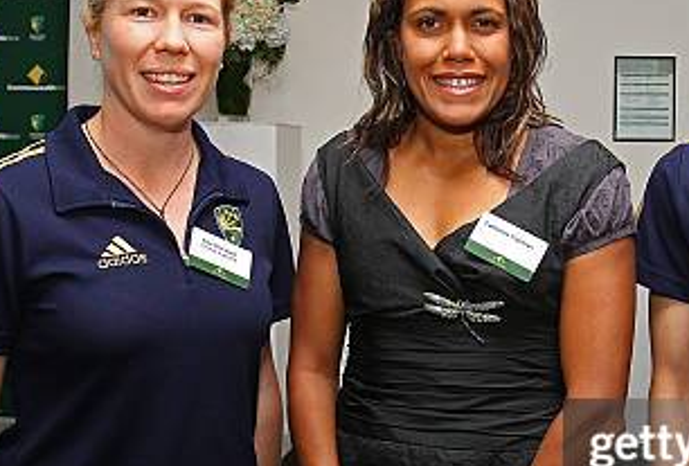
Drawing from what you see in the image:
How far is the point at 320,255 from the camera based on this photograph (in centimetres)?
174

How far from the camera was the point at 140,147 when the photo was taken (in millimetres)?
1655

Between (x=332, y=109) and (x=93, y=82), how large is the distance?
3.36 ft

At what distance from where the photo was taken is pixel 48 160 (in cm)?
160

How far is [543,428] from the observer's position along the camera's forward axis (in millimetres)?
1639

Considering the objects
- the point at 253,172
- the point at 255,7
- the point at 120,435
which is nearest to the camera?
the point at 120,435

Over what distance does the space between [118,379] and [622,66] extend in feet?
12.0

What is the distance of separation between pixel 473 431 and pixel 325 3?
12.2ft

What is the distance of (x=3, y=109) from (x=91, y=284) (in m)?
4.27

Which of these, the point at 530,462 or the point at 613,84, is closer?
the point at 530,462

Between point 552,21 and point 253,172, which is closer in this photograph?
point 253,172

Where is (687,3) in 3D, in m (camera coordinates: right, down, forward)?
(1.28, -0.86, 4.78)

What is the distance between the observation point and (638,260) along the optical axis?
1640mm

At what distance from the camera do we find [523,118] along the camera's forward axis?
1715 mm

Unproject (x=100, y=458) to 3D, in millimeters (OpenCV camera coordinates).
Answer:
(-291, 269, 1545)

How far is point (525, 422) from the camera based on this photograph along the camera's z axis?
1638 millimetres

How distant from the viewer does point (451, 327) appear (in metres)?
1.64

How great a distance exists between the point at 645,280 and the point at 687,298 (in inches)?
2.5

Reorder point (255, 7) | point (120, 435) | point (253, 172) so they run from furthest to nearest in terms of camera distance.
point (255, 7), point (253, 172), point (120, 435)

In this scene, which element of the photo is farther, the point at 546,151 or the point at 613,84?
the point at 613,84

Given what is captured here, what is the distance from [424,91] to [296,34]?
11.8ft

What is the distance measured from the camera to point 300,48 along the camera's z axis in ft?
17.1

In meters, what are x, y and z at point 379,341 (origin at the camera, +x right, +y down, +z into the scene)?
(0.05, 0.14, 1.69)
